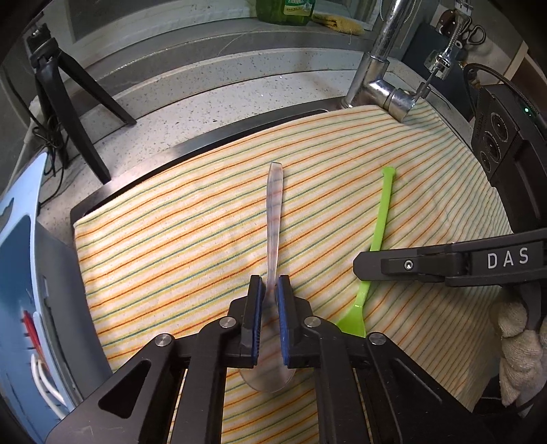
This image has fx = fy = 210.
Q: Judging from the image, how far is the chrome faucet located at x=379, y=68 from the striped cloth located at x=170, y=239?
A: 0.298m
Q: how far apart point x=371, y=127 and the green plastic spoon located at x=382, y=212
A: 0.113m
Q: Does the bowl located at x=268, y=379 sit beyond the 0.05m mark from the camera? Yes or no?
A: yes
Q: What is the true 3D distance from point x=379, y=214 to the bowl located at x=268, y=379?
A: 0.142m
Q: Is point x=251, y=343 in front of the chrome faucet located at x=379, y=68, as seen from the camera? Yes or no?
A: yes
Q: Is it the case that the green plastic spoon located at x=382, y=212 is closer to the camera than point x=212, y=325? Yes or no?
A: no
